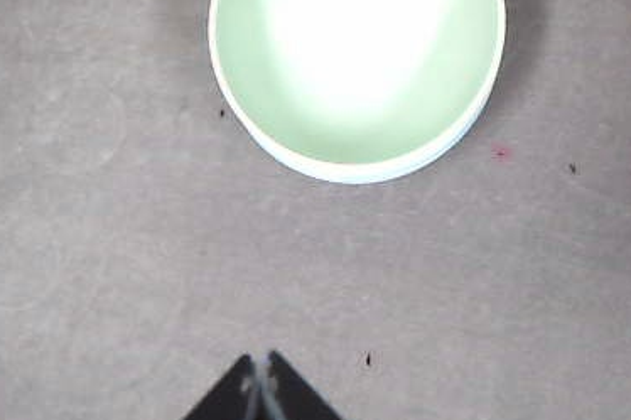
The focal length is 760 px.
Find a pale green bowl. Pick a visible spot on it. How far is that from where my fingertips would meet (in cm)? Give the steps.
Where the fingertips would meet: pixel (267, 409), depth ≈ 12.3 cm
Pale green bowl: pixel (358, 14), depth ≈ 42.5 cm
Ahead = object depth − fingertip depth = 42.5 − 12.3 = 30.2 cm
Right of the fingertips ≈ 5.3 cm
Down from the fingertips ≈ -14.9 cm
Distance = √(ahead² + right² + down²) = √(30.2² + 5.3² + (-14.9)²) = 34.1 cm
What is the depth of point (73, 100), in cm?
46.6
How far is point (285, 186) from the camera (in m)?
0.44
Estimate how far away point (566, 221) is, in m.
0.41
